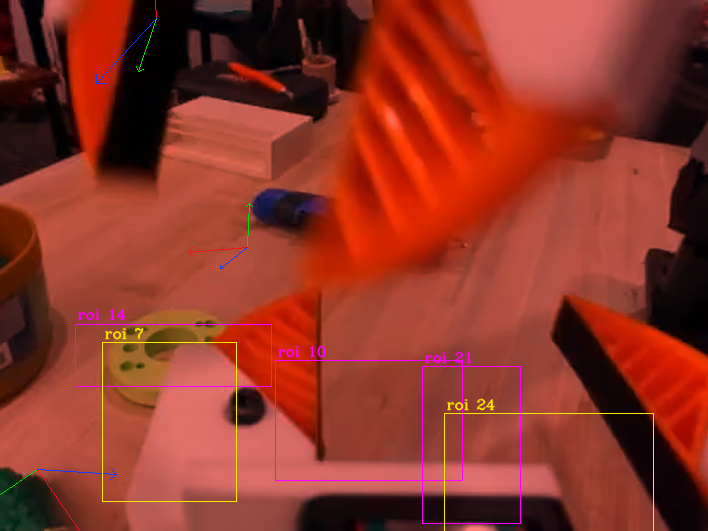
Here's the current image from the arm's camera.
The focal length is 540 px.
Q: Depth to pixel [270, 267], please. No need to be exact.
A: 507 millimetres
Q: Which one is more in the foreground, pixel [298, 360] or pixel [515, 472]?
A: pixel [515, 472]
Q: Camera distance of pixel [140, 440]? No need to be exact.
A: 332 millimetres
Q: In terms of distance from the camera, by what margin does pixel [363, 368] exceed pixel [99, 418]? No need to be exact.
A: 61 millimetres
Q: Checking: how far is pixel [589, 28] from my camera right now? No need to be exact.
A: 88 millimetres
